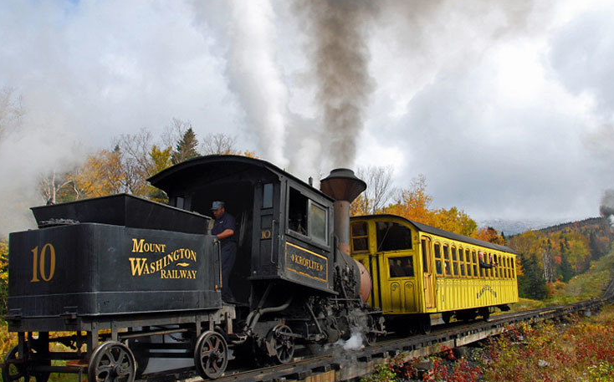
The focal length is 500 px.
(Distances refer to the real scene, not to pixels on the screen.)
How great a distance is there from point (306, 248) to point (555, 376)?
4956 millimetres

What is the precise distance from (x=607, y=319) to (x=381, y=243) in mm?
14303

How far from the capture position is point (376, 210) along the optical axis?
35.2 m

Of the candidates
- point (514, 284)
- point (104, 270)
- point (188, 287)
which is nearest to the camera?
point (104, 270)

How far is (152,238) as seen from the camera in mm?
5389

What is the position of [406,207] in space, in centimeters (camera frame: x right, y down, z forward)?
(676, 117, 3395)

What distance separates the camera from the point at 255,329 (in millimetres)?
7174

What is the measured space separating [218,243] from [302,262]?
70.2 inches

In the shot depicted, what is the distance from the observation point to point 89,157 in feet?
86.8

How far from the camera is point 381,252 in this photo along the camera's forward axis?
40.7 ft

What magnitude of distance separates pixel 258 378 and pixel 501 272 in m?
14.8

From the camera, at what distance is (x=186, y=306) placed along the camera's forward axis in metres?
5.73

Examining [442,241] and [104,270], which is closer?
[104,270]

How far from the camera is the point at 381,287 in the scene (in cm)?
1218

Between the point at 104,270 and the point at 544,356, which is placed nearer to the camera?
the point at 104,270

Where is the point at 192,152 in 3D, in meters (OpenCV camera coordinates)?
(-8.13, -2.71, 35.39)

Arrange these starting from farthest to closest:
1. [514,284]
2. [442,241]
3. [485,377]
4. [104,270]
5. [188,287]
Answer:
[514,284] → [442,241] → [485,377] → [188,287] → [104,270]

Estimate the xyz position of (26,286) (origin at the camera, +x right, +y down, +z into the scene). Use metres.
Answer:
(-2.94, 1.00, 5.15)

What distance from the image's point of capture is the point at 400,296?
38.9 ft

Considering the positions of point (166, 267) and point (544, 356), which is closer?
point (166, 267)

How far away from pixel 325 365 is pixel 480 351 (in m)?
7.65

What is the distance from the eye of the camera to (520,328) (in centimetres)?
1508

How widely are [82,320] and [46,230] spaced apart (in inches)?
41.5
